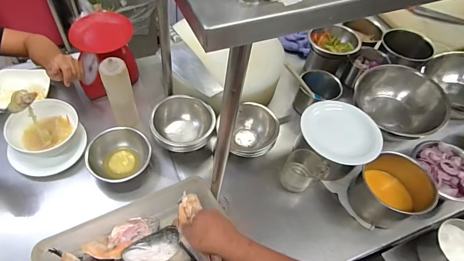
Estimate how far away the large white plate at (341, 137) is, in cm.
69.9
